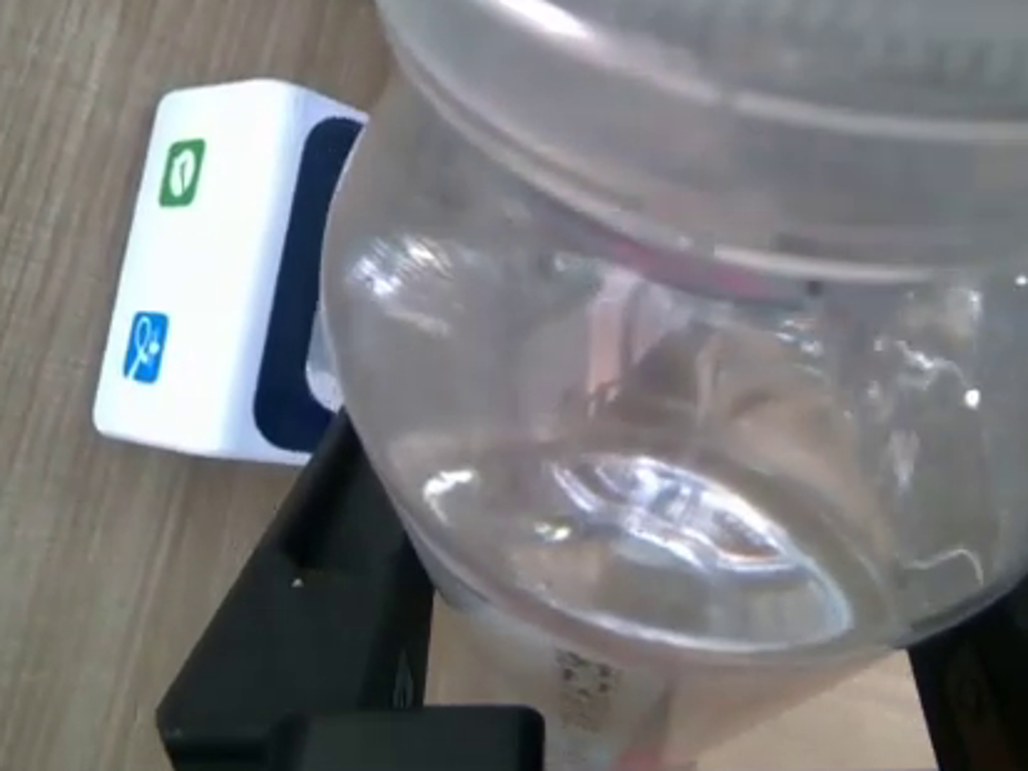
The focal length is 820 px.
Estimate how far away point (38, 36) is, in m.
0.207
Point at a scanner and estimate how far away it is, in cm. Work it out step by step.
Position in the image: (225, 287)
Edge pixels: (205, 455), (278, 81)
Apparent size = sqrt((278 - 205)^2 + (455 - 81)^2) = 381 px
Actual size: about 9.4 cm
Depth = focal length * actual size / apparent size = 820 * 9.4 / 381 = 20.2 cm
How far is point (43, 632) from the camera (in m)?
0.214
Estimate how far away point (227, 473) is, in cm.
24.7
